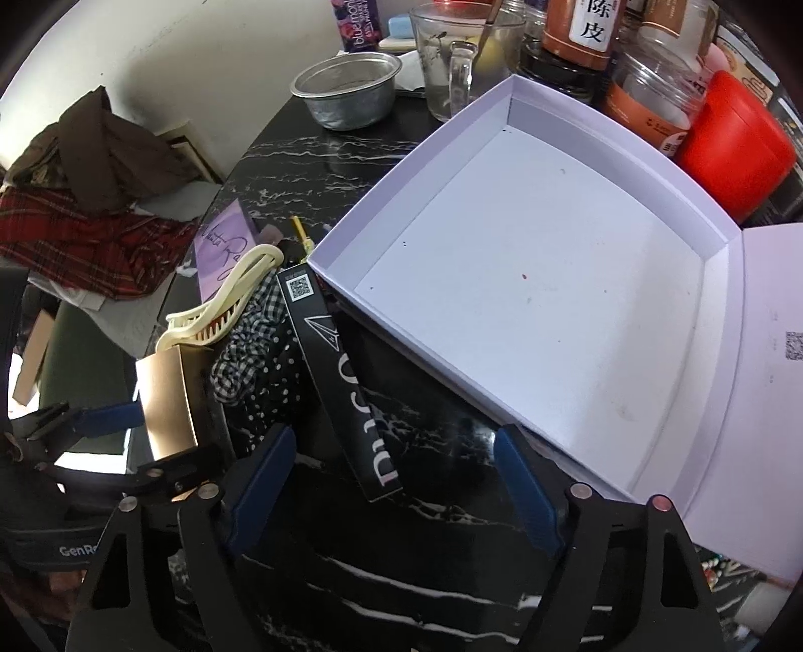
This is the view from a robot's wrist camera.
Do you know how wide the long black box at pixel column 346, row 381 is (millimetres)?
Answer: 19 millimetres
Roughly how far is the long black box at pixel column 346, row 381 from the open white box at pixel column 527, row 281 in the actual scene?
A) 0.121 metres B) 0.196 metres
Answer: A
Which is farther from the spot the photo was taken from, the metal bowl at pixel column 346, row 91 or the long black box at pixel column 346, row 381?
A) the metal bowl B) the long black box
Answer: A
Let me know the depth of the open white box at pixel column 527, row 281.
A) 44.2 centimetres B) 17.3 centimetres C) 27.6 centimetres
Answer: B
